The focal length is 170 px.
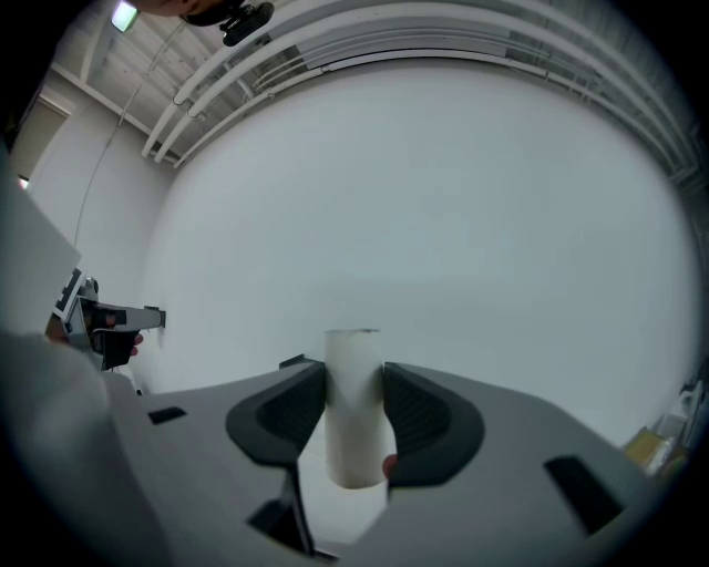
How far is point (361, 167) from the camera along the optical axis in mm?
392

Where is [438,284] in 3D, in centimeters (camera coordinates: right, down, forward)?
(15.9, 0.6, 29.6)

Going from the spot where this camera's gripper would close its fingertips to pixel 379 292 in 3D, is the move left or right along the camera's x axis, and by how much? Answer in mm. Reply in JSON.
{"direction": "right", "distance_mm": 56}

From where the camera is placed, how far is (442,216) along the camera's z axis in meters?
0.314

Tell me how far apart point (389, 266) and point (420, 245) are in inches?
3.00

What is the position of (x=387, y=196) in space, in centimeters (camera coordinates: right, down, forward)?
(7.6, -19.4, 35.7)

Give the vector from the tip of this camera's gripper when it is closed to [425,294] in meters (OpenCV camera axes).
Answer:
(0.142, -0.028, 0.193)

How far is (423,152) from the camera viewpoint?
0.353 metres

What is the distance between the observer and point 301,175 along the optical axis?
0.447 m

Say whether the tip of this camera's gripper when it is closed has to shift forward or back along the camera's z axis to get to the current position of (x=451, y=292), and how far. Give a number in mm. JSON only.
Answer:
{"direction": "forward", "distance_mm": 180}

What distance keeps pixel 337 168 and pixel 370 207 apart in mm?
175

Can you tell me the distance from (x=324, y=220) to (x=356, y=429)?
394mm

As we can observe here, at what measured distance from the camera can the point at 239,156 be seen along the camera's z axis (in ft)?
2.024

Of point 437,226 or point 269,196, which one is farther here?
point 269,196

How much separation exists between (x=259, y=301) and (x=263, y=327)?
0.067 m

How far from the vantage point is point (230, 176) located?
59.3 cm

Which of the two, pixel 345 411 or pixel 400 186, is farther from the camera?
pixel 400 186

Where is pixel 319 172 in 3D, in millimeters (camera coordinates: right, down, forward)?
(-100, -314, 429)

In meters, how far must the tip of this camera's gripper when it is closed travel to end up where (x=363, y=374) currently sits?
0.017

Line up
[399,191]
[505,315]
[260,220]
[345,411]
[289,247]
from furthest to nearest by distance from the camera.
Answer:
[260,220], [289,247], [399,191], [505,315], [345,411]

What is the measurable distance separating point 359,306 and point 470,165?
434mm

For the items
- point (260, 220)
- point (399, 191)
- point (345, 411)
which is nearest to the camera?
point (345, 411)

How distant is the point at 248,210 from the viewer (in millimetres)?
488

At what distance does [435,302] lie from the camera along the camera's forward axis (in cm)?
29.2

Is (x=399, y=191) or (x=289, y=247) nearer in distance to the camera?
(x=399, y=191)

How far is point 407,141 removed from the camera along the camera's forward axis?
0.373m

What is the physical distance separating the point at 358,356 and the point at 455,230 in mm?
323
